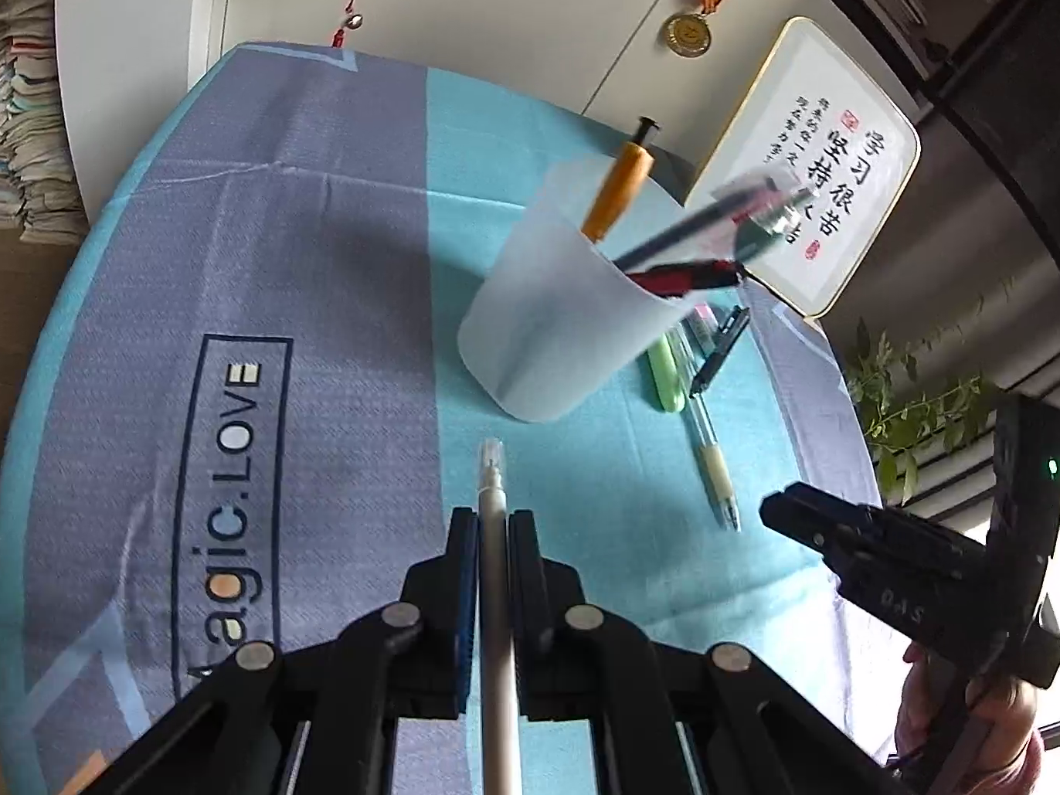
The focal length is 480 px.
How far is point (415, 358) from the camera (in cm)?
20.2
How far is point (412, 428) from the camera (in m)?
0.187
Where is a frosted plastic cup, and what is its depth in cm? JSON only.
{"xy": [555, 319], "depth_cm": 15.6}
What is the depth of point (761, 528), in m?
0.241
